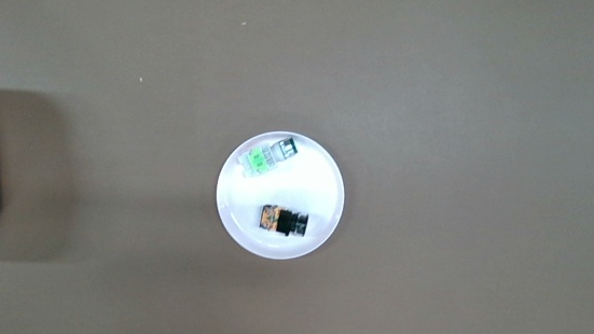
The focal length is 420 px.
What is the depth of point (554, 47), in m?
0.58
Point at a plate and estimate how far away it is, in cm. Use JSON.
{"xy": [304, 184], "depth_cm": 61.6}
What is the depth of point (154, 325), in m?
0.66
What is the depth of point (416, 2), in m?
0.57
